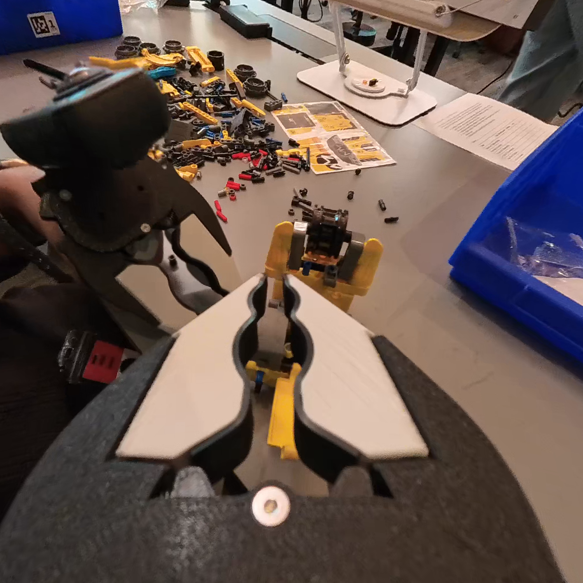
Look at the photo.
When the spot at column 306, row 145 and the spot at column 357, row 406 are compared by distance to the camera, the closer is the spot at column 357, row 406.
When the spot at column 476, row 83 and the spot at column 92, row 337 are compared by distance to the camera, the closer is the spot at column 92, row 337.
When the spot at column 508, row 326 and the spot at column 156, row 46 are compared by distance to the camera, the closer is the spot at column 508, row 326.
